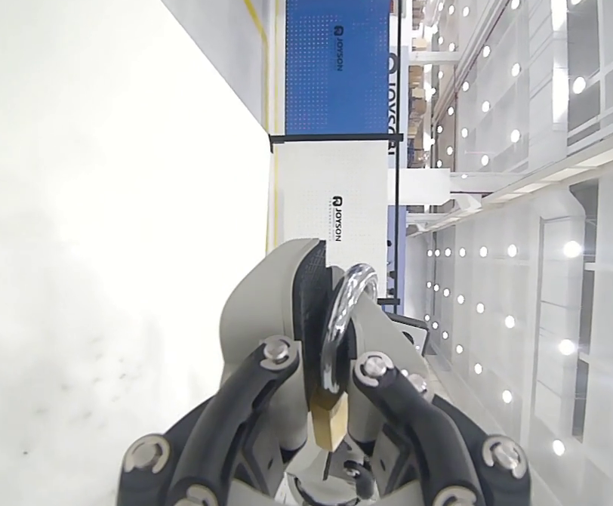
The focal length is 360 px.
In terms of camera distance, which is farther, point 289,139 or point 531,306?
point 531,306

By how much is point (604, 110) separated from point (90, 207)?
493.8 cm

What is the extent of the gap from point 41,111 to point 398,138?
10.541ft

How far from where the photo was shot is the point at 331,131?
3.21 meters

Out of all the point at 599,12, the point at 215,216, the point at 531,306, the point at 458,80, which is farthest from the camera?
the point at 458,80

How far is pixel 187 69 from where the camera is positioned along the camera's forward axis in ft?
1.30

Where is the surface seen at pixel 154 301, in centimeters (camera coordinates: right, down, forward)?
(-14.3, 4.6, 34.5)

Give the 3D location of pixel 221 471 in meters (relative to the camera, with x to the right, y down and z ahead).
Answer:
(-0.016, 0.041, 0.065)

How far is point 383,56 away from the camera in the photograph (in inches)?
124.39

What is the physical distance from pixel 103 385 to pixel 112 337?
0.119 feet

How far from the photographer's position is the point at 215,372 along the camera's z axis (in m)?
0.50

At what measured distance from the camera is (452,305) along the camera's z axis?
6.67 meters

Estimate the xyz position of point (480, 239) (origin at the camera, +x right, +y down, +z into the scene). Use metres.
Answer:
(3.103, -0.257, 6.245)

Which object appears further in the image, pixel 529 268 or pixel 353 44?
pixel 529 268

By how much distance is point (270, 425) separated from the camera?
0.09 meters

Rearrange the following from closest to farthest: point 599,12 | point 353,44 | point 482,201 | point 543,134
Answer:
point 353,44 < point 599,12 < point 543,134 < point 482,201

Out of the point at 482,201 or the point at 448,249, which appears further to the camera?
the point at 448,249

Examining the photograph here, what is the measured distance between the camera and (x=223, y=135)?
1.651 ft

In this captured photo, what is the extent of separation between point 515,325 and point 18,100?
627.0 centimetres

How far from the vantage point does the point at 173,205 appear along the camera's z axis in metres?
0.37

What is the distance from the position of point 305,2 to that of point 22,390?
3.76 metres

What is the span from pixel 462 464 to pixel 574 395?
18.012 ft

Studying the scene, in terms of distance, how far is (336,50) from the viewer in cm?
319.4
